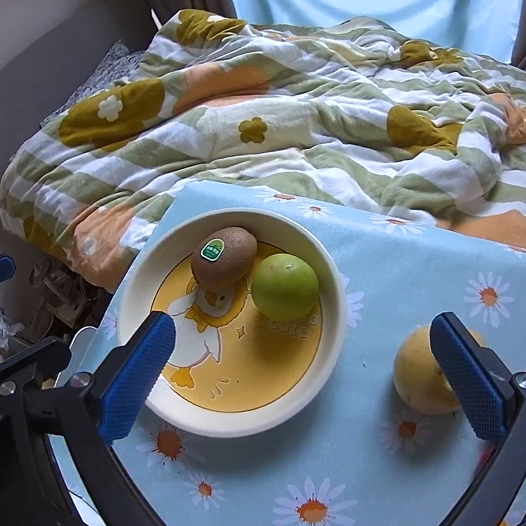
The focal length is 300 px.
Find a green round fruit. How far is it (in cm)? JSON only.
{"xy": [285, 286], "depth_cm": 21.7}
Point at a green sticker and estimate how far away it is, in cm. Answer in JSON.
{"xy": [213, 250], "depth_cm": 24.8}
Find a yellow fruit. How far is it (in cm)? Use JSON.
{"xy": [421, 379], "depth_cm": 16.7}
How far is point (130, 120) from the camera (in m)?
0.694
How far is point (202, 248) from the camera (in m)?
0.251
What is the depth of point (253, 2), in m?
1.159
